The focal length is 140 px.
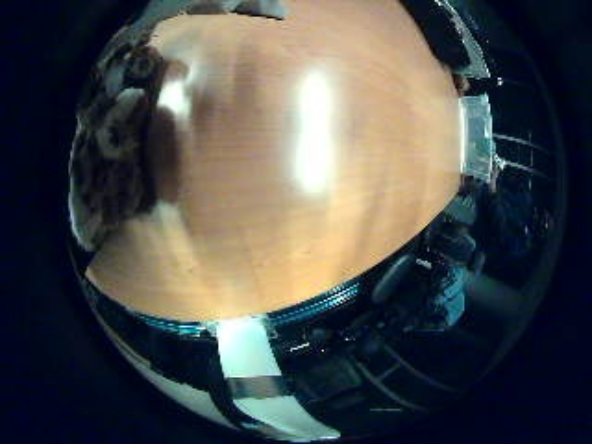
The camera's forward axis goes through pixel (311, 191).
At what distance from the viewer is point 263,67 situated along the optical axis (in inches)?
3.63

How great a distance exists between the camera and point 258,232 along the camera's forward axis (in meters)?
0.125

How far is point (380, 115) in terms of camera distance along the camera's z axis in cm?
16.1

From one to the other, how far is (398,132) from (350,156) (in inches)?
4.28

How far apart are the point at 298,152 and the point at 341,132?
0.053 m

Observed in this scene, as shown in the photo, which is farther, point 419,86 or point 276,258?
point 419,86

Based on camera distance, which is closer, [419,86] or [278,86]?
[278,86]

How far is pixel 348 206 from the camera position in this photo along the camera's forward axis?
0.551 feet

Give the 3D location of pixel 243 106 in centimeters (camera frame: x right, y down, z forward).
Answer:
(-5.8, -6.8, 9.5)

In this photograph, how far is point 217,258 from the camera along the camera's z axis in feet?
0.363

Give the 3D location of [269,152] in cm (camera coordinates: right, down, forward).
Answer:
(-3.8, -3.2, 11.4)

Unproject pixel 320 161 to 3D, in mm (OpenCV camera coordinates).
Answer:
(7, -28, 138)

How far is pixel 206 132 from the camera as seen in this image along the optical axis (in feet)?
0.287

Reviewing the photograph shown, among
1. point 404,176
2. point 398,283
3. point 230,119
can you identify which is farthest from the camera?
point 398,283

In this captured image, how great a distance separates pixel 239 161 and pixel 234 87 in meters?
0.064

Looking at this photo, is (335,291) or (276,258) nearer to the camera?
(276,258)

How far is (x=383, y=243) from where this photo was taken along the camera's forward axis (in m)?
0.231

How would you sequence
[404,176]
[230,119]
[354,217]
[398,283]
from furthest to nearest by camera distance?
[398,283] > [404,176] > [354,217] > [230,119]

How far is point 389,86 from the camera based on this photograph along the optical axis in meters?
0.159

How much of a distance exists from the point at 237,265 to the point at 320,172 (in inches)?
5.16

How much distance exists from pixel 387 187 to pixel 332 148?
0.117 m

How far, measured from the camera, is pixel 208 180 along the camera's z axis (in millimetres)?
96

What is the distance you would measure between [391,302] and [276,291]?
1.507 metres
